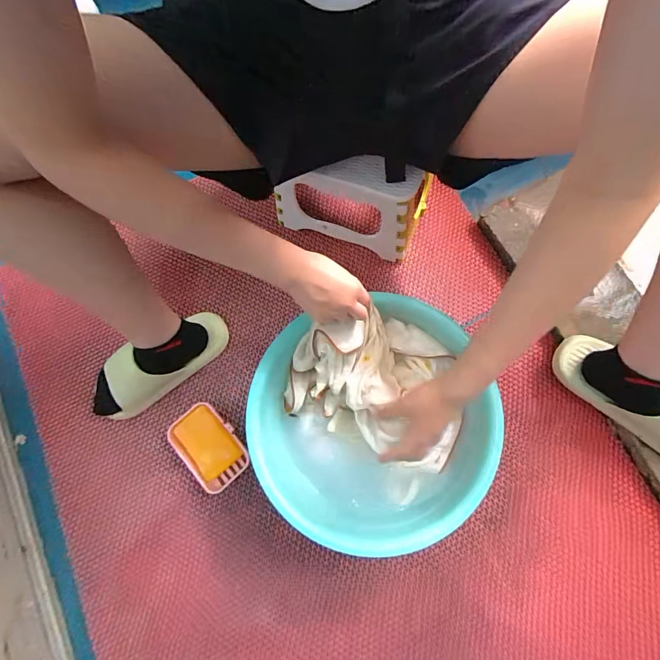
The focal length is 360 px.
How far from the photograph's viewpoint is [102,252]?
1.374 ft

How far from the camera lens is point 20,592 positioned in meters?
0.53

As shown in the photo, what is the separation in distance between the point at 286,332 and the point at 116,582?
1.532ft

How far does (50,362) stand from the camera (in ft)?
2.19

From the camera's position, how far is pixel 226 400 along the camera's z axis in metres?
0.63

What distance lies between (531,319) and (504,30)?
10.18 inches

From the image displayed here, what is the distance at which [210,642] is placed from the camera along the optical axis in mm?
548

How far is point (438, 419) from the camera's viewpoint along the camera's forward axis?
0.37 m

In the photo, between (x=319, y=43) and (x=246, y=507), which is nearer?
(x=319, y=43)

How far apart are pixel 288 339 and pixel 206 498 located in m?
0.30

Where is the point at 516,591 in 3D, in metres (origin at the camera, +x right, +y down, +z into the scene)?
(0.278, 0.387, 0.531)

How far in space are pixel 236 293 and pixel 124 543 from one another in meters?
0.44

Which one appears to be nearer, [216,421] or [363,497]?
[363,497]

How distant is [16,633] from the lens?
0.50 meters

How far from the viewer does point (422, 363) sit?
52.3 centimetres

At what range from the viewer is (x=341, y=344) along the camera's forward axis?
18.90 inches

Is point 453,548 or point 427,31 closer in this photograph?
point 427,31

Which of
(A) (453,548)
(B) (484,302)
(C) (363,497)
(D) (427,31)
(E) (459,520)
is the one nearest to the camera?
(D) (427,31)

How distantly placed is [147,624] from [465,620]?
0.47 meters

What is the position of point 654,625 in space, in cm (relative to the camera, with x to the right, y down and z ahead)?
(46.5, 42.2, 50.4)

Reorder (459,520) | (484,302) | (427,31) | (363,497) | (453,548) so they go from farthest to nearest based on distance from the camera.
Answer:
(484,302) > (453,548) > (363,497) > (459,520) > (427,31)

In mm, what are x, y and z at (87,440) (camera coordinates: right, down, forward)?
(-407, 186, 631)

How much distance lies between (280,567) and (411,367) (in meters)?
0.37
